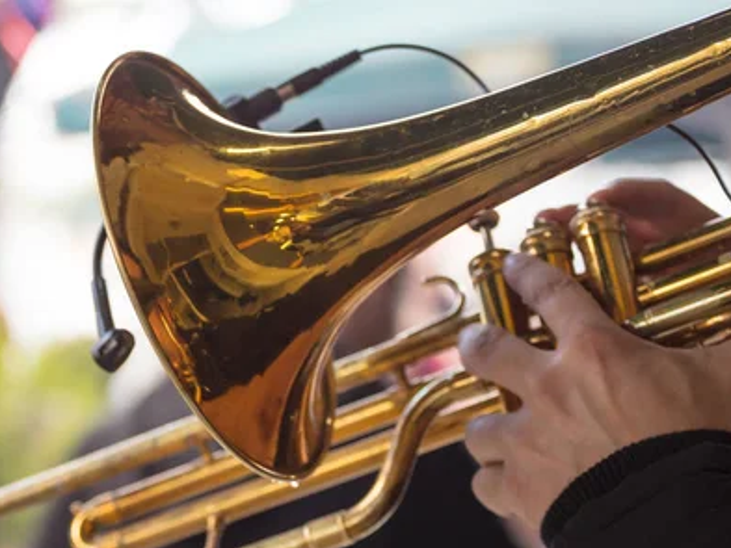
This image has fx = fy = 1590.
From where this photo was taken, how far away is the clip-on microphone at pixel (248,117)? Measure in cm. 69.1 centimetres
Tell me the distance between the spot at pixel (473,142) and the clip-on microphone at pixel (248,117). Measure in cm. 13.7 centimetres
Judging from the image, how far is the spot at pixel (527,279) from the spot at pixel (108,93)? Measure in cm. 17.7 centimetres
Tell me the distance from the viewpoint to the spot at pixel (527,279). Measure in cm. 61.8 centimetres
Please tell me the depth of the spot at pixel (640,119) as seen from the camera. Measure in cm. 56.6 centimetres
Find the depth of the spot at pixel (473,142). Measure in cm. 58.2 centimetres
